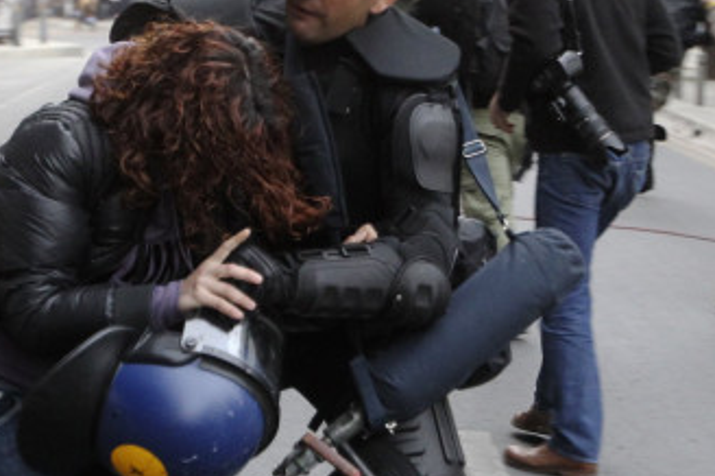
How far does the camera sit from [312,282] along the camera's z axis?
115 inches

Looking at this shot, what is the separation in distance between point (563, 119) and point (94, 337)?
3331mm

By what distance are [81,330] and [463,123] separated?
2.86 feet

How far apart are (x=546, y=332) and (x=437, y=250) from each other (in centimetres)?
291

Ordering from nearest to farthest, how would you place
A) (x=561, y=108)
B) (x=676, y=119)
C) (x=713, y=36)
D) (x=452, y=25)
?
1. (x=561, y=108)
2. (x=452, y=25)
3. (x=713, y=36)
4. (x=676, y=119)

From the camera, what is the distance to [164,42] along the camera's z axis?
2925 mm

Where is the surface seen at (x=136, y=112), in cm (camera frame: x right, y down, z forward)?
(-35, -20, 288)

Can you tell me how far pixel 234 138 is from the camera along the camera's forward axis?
113 inches

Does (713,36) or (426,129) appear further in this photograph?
(713,36)

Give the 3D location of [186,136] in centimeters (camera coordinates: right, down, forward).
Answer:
(-27, -16, 286)

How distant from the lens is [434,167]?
3190 mm

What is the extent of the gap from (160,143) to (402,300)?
493mm

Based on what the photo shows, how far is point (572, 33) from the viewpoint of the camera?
6099mm

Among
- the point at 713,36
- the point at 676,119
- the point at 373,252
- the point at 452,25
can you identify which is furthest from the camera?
the point at 676,119

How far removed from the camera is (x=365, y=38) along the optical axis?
324cm

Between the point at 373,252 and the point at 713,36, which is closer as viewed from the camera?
the point at 373,252

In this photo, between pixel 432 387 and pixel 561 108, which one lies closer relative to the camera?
pixel 432 387

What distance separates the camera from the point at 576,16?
241 inches

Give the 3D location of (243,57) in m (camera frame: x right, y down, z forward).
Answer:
(-0.19, -0.29, 2.94)

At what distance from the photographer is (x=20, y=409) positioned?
297 centimetres

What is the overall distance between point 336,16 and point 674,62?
3.53m

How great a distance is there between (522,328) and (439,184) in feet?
0.97

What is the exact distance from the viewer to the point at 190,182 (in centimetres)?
289
